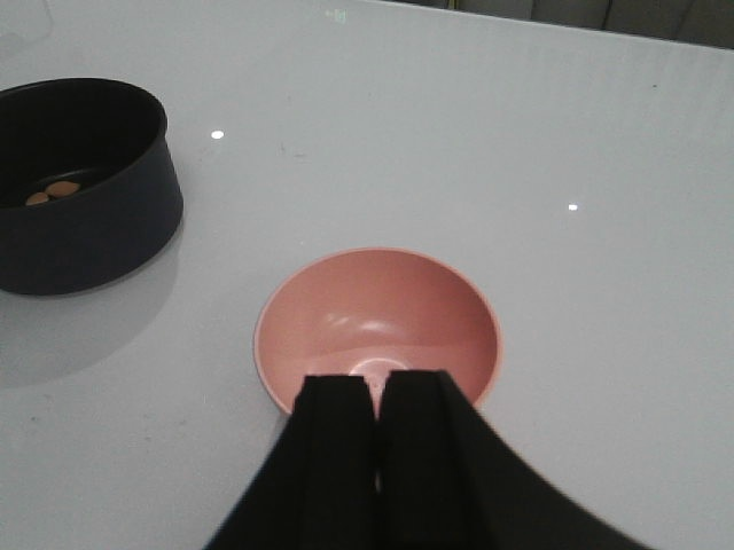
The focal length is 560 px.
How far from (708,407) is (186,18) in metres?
0.757

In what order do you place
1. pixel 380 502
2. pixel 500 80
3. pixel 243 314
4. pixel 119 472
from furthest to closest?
1. pixel 500 80
2. pixel 243 314
3. pixel 119 472
4. pixel 380 502

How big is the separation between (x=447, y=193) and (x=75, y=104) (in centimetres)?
33.1

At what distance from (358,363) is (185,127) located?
34.4 centimetres

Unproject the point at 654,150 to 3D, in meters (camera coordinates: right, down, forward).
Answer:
(0.270, -0.108, 0.541)

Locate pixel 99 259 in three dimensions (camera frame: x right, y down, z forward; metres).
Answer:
(-0.198, -0.003, 0.412)

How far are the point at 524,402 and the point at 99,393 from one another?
10.67 inches

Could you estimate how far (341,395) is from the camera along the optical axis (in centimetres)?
10.1

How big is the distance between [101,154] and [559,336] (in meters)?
0.426

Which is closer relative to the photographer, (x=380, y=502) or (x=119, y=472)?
(x=380, y=502)

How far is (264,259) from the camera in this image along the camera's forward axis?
1.460 ft

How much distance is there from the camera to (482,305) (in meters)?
0.355

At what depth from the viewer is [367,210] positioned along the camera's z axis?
486 mm

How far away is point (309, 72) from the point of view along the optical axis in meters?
0.662

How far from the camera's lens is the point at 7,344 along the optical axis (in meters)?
0.392

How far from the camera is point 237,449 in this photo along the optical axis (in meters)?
0.336

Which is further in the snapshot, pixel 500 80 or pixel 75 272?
pixel 500 80

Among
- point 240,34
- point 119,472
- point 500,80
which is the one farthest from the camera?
point 240,34

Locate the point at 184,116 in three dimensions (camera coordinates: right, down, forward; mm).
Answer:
(-198, -155, 595)

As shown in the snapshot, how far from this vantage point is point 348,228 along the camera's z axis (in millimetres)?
470

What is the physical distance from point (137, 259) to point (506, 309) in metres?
0.281

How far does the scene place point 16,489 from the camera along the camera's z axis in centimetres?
32.1

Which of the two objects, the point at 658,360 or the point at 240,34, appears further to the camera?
the point at 240,34
